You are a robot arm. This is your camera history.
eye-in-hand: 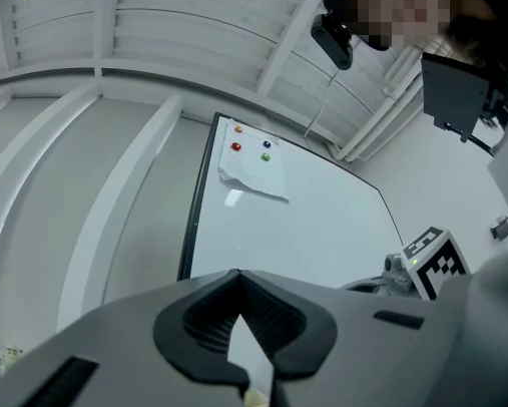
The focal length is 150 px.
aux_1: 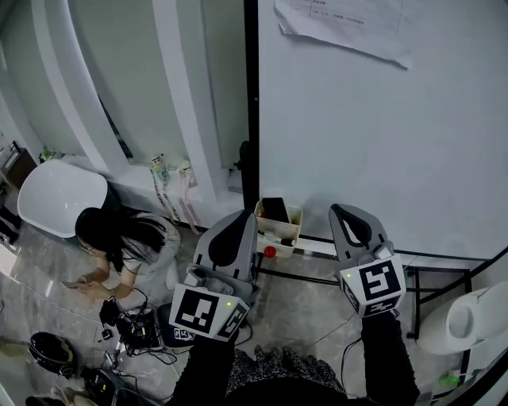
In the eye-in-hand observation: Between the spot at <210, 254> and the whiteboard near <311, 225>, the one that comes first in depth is the spot at <210, 254>.
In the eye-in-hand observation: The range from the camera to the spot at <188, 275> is 22 cm.
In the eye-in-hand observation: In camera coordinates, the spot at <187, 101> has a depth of 115 cm.
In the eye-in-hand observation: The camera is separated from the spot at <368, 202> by 74 cm.
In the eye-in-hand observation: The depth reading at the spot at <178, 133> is 108 cm.
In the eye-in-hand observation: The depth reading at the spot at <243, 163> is 42 cm.
